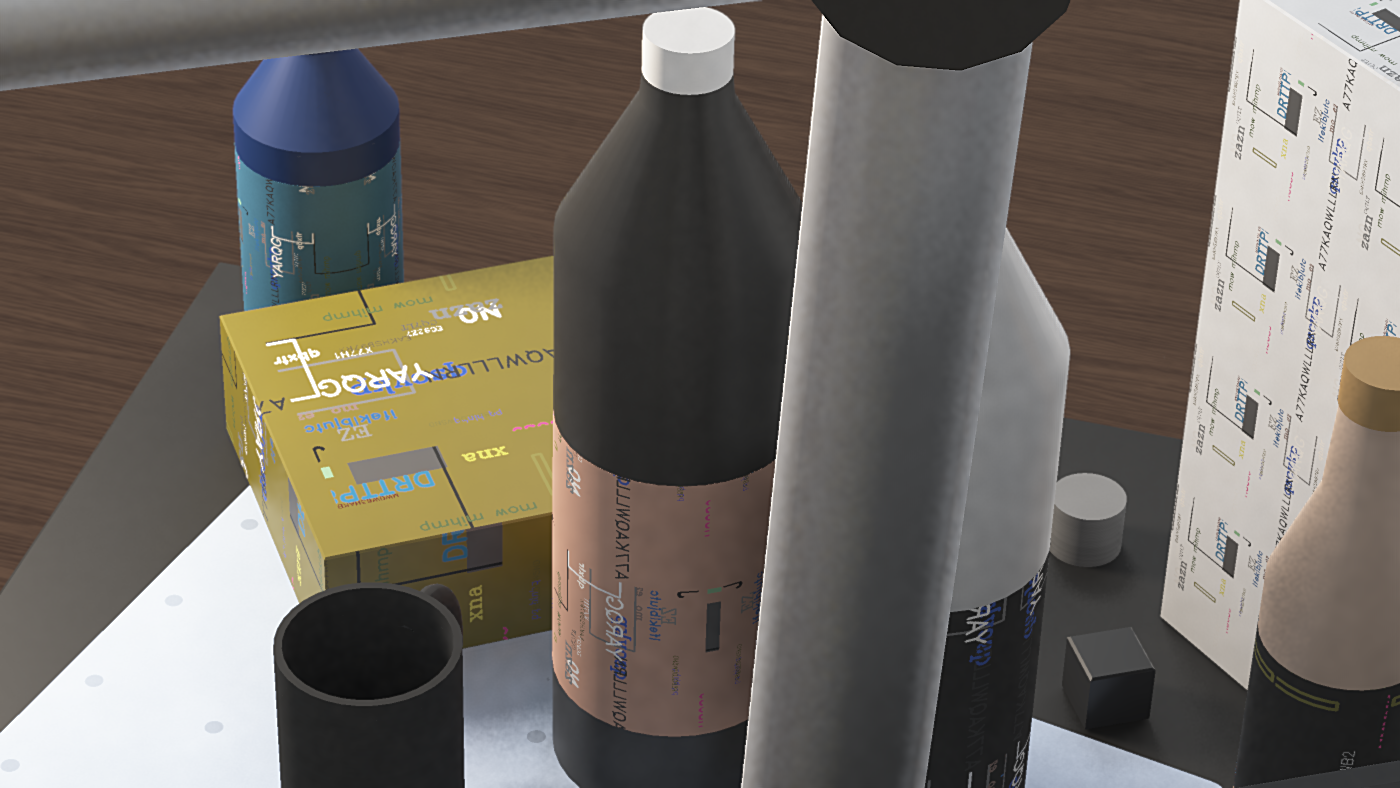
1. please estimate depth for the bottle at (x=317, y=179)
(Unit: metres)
1.54
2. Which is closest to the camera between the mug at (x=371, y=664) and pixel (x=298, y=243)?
mug at (x=371, y=664)
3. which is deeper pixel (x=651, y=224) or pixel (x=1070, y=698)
pixel (x=1070, y=698)
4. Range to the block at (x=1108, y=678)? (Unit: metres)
1.42
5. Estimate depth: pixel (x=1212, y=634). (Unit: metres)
1.46
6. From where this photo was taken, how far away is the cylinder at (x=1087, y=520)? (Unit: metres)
1.50
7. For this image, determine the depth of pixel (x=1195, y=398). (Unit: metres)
1.42
